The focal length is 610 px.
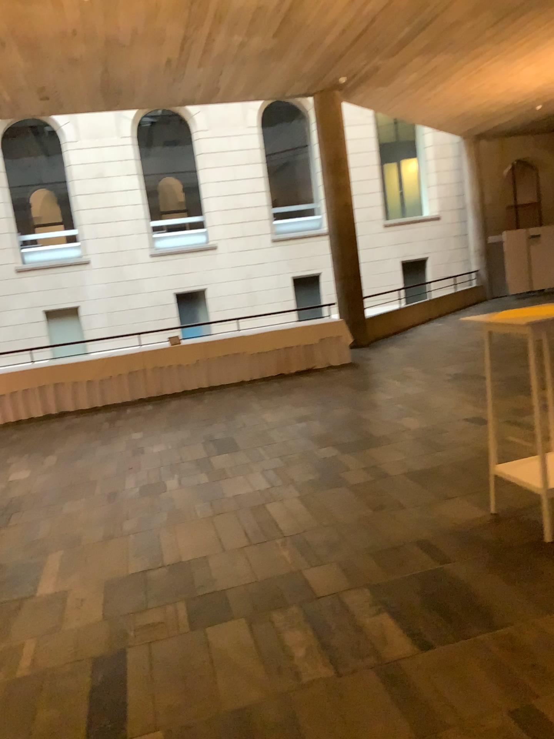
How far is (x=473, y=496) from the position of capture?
3.84 meters

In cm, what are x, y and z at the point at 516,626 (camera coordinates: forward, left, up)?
(250, -98, -108)

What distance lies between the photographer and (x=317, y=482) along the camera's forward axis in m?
4.50

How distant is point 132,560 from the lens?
3.62 meters

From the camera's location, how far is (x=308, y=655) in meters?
2.51

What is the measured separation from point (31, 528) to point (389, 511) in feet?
8.24

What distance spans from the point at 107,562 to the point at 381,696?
198 centimetres

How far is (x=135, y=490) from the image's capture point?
4871 millimetres

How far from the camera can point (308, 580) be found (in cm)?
311

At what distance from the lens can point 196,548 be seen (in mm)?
3660

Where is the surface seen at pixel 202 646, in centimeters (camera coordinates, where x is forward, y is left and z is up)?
(266, 32, -124)

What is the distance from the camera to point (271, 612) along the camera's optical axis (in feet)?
9.38

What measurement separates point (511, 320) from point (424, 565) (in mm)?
1354

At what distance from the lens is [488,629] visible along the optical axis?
8.23 feet

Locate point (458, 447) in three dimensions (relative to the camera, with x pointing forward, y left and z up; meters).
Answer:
(4.74, -1.42, -0.67)

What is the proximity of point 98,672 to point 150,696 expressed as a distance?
0.32m
